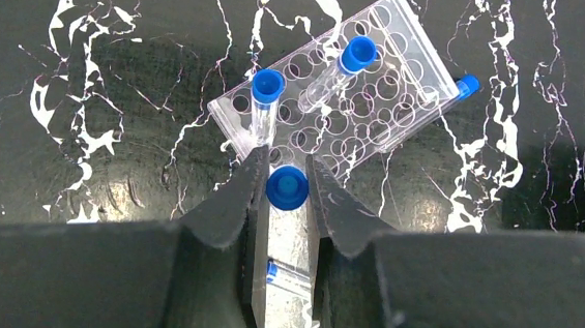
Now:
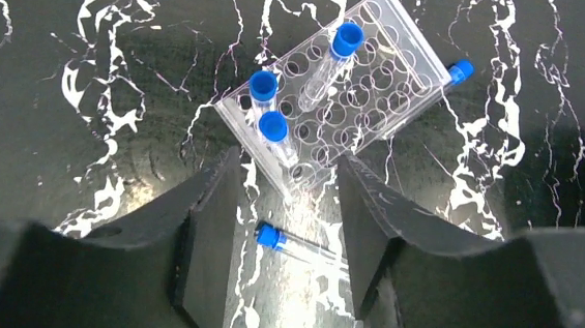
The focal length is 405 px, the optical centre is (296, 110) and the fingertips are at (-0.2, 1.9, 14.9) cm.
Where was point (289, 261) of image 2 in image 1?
[278, 294]
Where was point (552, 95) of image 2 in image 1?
[550, 115]
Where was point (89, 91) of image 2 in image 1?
[61, 110]
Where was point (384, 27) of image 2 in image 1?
[391, 34]
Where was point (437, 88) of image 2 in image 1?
[442, 102]
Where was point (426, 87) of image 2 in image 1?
[430, 100]
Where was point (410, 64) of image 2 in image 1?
[416, 75]
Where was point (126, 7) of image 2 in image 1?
[104, 18]
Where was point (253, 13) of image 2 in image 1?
[242, 26]
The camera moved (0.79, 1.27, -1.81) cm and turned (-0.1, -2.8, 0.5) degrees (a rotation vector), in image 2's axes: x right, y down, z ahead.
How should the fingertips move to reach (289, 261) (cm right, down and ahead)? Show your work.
Same point in image 1: (278, 294)
Lens distortion: small
Corrected for the turn = (278, 294) rotated by (0.1, 2.8, -0.5) degrees = (299, 293)
Shift in y = 293 − 261 = 32 px
Pixels from centre = 293 − 110 = 183 px
Depth = (focal length × move down − pixels from centre × move ahead) / shift = (405 × 1.27 − 183 × (-1.81)) / 32 = (514.35 − (-331.23)) / 32 = 845.58 / 32 = 26.4 cm
Right of the camera = (x − centre x) × depth / focal length = (289 − 296) × 26.4 / 405 = -0.5 cm
Down from the camera = (y − centre y) × depth / focal length = (261 − 110) × 26.4 / 405 = 9.8 cm
Offset = (right, down, depth) − fingertips = (-0.5, 9.8, 26.4) − (-0.2, 1.9, 14.9) = (-0.3, 7.9, 11.5) cm
Between the fingers? no
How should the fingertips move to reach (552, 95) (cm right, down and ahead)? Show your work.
Same point in image 1: (550, 115)
Lens distortion: small
Corrected for the turn = (550, 115) rotated by (0.1, 2.8, -0.5) degrees = (579, 112)
Shift in x = 579 − 552 = 27 px
Pixels from centre = 579 − 296 = 283 px
Depth = (focal length × move right − pixels from centre × move ahead) / shift = (405 × 0.79 − 283 × (-1.81)) / 27 = (319.95 − (-512.23)) / 27 = 832.18 / 27 = 30.8 cm
Right of the camera ≈ 19.7 cm
Down from the camera ≈ -1.1 cm
Offset = (right, down, depth) − fingertips = (19.7, -1.1, 30.8) − (-0.2, 1.9, 14.9) = (19.9, -3.0, 15.9) cm
Between the fingers? no
